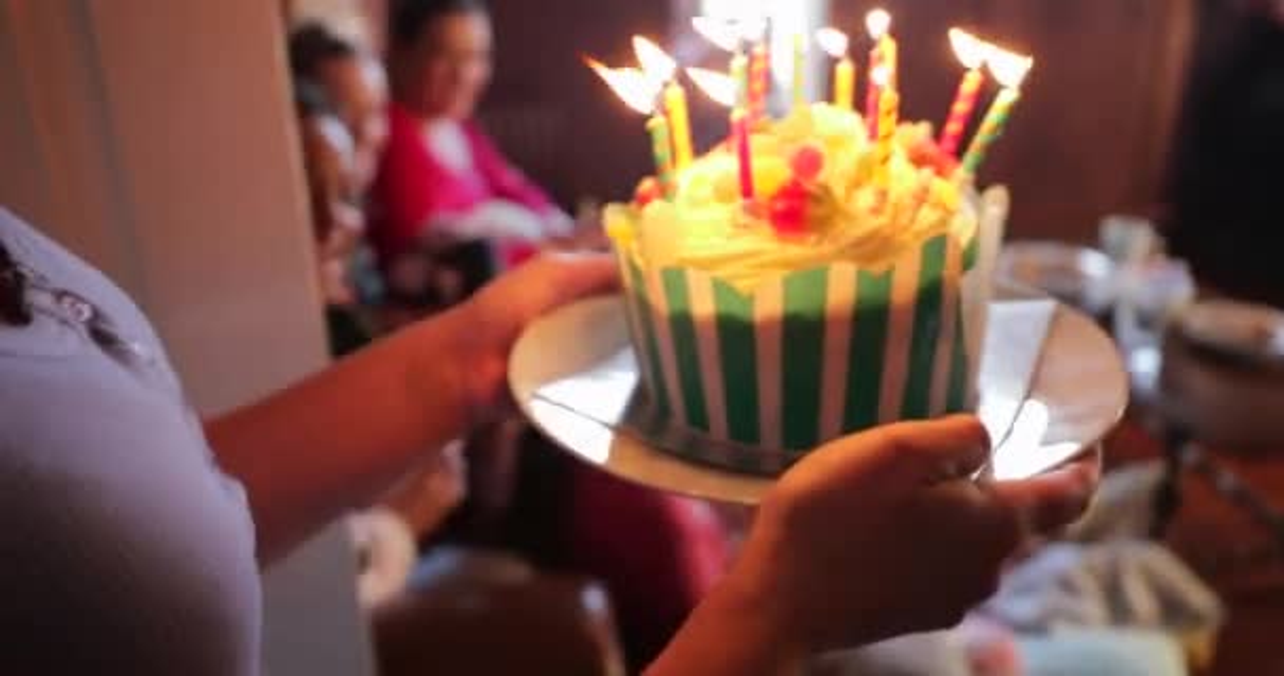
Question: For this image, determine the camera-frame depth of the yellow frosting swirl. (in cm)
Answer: 88.4 cm

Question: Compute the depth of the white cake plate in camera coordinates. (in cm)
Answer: 94.1 cm

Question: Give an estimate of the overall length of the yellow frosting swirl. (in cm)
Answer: 16.8 cm

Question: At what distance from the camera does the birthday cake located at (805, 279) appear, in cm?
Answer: 87.6 cm

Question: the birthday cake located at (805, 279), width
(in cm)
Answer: 17.8 cm

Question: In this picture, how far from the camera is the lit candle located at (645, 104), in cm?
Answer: 87.7 cm

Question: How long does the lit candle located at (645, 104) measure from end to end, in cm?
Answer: 6.3 cm

